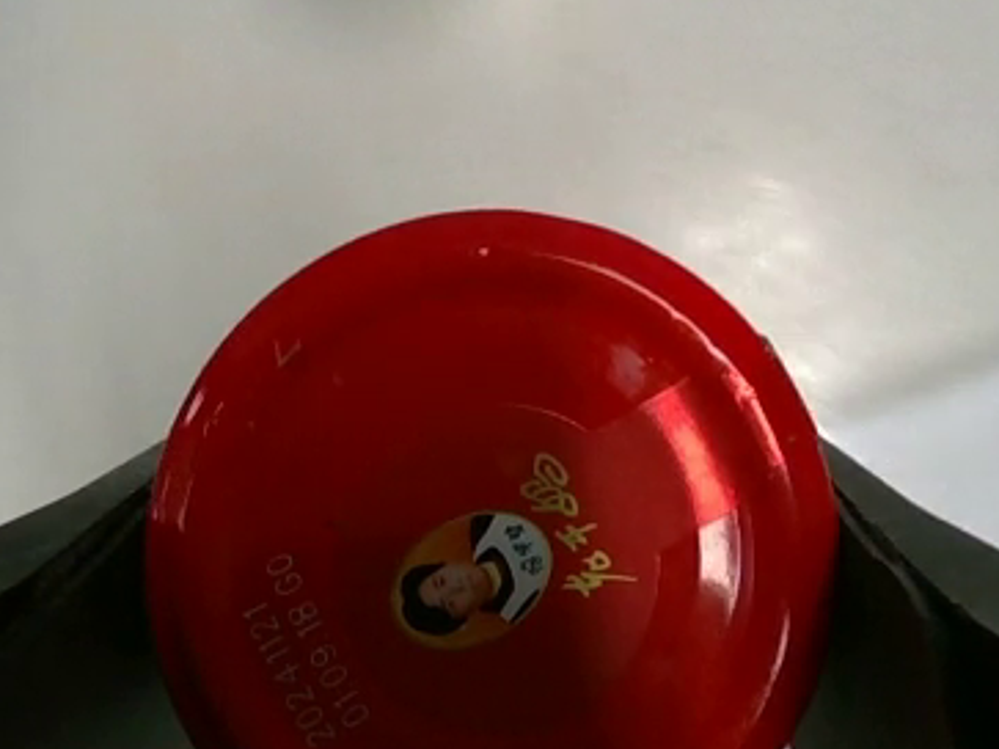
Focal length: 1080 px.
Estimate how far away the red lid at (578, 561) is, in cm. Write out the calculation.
Physical size ≈ 6.2 cm
Edge pixels: (149, 561), (835, 561)
Size in the image = 835 − 149 = 686 px
Distance from the camera = focal length × physical size / size in the image = 1080 × 6.2 / 686 = 9.8 cm
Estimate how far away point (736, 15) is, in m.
0.326
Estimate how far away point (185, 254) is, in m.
0.318
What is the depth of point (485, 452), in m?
0.098
